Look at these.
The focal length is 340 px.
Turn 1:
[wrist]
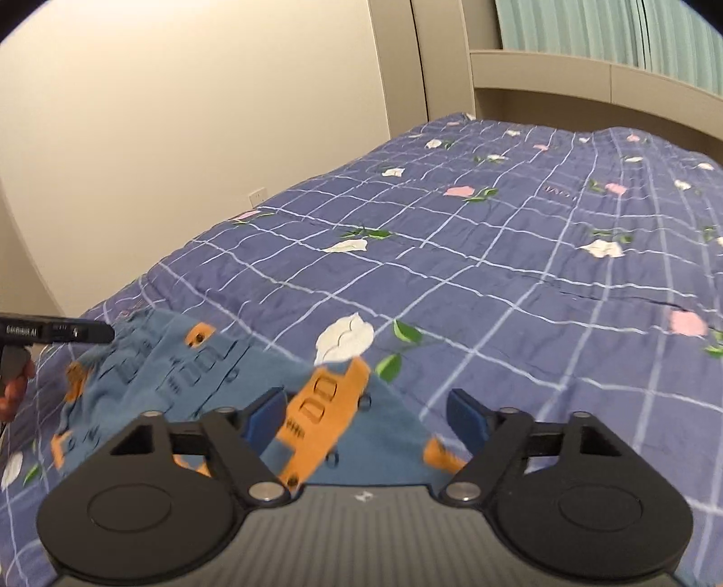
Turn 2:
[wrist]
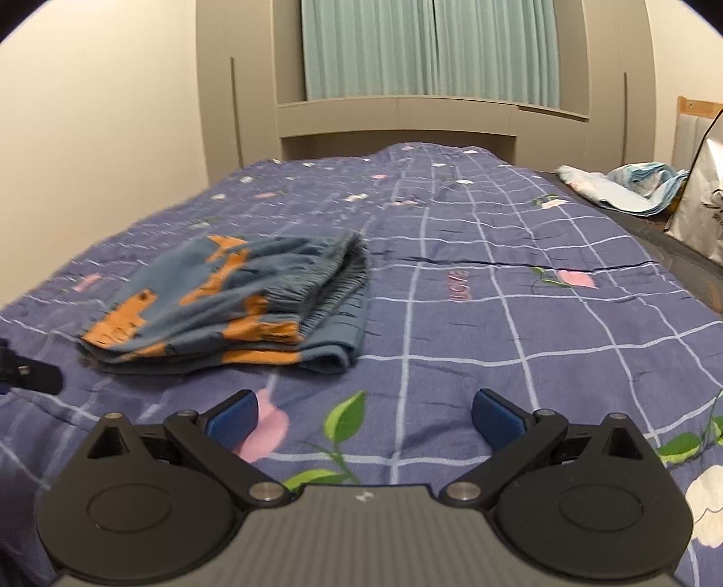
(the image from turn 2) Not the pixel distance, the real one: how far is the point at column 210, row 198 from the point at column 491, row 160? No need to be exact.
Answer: 33 inches
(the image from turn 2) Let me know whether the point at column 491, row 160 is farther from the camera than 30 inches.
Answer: yes
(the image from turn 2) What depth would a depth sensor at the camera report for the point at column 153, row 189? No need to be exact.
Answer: 59 inches
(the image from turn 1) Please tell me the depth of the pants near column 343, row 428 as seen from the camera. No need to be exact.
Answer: 8 inches
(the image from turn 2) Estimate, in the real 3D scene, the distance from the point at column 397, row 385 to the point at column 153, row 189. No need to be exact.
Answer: 76 inches
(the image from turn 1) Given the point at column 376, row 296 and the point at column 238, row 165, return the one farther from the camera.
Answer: the point at column 238, row 165
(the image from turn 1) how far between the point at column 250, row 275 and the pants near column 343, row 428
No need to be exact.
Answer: 9 inches
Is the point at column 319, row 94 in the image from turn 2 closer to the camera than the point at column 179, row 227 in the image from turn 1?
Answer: no
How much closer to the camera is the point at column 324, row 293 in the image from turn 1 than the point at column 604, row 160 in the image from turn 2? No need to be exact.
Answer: 48 inches
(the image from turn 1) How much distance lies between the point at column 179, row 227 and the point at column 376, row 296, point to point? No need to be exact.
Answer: 47 inches
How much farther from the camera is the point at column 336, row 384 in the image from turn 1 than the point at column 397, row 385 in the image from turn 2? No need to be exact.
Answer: 2 inches
